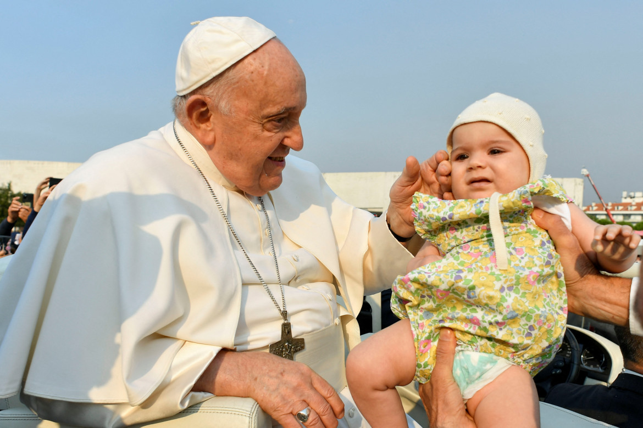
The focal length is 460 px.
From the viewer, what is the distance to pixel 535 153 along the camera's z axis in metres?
1.98

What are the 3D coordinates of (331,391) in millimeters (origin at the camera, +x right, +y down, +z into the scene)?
(46, 797, 2047)

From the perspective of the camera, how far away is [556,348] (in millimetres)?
1878

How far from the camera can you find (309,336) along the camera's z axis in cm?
245

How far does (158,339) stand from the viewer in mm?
1988

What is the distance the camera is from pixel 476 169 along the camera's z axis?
2.00 metres

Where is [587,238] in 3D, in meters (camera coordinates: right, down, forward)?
(1.08, 0.10, 1.85)

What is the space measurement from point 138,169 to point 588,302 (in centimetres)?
213

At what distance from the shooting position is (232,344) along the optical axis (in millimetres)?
2090

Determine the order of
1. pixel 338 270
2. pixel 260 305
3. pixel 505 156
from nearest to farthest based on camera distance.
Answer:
pixel 505 156 → pixel 260 305 → pixel 338 270

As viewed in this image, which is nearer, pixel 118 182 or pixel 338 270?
pixel 118 182

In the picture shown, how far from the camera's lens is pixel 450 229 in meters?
2.08

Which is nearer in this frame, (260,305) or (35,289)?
(35,289)

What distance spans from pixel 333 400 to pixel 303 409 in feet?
0.53

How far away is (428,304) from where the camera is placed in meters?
1.97

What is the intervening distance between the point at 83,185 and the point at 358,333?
1798 millimetres

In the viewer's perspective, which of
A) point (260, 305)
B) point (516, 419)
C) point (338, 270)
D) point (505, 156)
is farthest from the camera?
point (338, 270)

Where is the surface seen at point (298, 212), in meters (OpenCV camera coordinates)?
(-0.15, -0.01, 3.04)

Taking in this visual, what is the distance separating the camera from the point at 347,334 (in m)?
2.95

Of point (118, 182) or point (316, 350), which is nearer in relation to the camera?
point (118, 182)

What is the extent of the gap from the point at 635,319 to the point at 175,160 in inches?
89.8

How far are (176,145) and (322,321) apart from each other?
1.30m

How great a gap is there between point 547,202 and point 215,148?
1.67m
